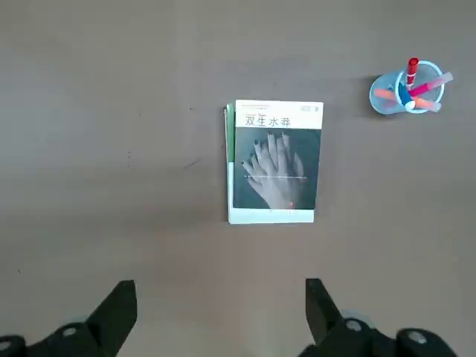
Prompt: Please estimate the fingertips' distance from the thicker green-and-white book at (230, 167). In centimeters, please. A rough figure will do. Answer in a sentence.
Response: Measured from the fingertips, the thicker green-and-white book is 42cm away.

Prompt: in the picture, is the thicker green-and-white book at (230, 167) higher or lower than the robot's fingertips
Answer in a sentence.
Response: The thicker green-and-white book at (230, 167) is higher in the picture.

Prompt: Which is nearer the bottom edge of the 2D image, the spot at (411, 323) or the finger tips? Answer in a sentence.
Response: The spot at (411, 323) is closer to the bottom edge than the finger tips.

